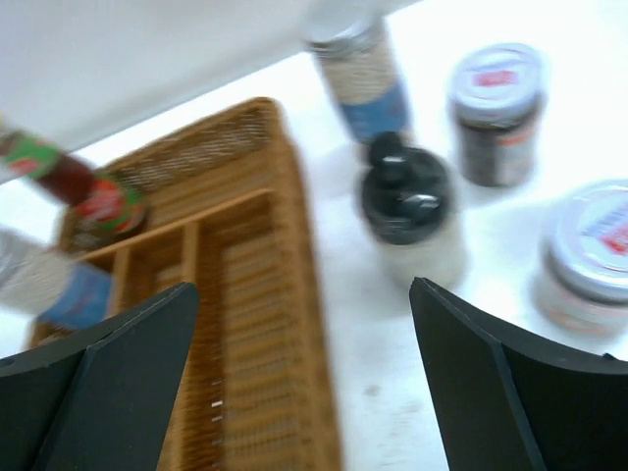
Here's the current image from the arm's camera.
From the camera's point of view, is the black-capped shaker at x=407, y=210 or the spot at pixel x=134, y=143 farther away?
The spot at pixel x=134, y=143.
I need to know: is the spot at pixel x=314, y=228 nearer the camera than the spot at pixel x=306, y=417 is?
No.
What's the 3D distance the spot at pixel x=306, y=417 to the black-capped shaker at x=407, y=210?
0.141 meters.
